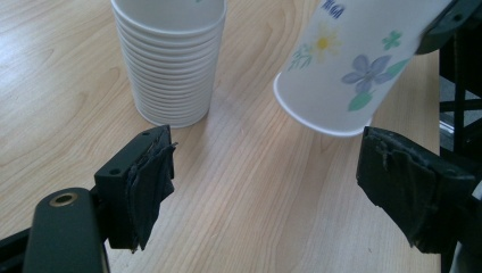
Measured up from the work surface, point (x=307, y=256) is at 0 cm.
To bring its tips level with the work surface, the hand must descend 11 cm.
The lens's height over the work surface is 20 cm.
